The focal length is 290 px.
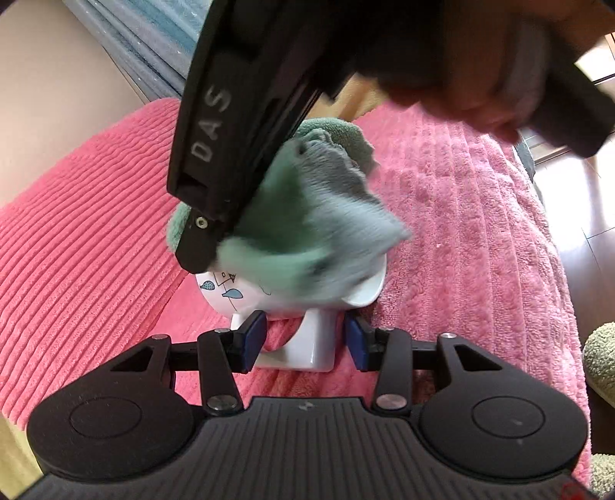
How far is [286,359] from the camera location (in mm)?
133

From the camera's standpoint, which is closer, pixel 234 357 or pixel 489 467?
pixel 489 467

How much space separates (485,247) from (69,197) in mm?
603

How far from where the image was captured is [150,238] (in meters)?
0.458

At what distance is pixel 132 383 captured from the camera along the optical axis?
2.39 inches

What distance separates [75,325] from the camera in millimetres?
324

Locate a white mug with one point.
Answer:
(246,298)

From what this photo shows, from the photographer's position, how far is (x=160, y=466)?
0.126 ft

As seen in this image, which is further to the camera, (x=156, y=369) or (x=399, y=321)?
(x=399, y=321)

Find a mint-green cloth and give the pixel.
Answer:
(307, 215)

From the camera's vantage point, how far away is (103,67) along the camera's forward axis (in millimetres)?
813

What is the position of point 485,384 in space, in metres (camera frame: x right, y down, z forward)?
(0.047, 0.034, 0.060)

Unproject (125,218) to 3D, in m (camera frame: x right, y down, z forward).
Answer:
(-0.324, -0.063, 0.443)

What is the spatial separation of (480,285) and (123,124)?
0.746 m

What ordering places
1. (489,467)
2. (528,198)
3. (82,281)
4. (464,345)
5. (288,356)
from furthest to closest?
(82,281) → (528,198) → (288,356) → (464,345) → (489,467)

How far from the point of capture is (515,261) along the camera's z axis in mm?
134

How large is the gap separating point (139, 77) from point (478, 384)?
3.738 feet

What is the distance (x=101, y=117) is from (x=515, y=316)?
123.8 cm

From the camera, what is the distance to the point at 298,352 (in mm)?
131
